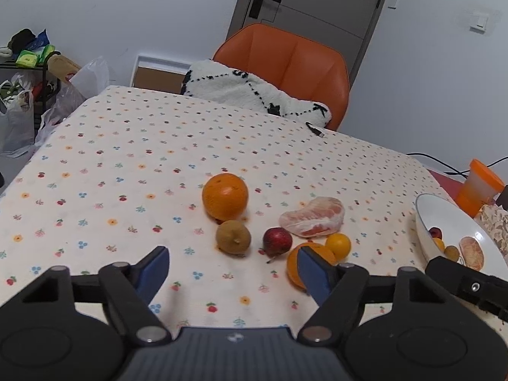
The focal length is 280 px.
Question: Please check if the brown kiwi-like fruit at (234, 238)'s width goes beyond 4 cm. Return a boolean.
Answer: false

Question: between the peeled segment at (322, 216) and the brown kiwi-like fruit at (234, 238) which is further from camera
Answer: Probably the peeled segment.

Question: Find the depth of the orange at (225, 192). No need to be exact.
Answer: I'd estimate 0.23 m.

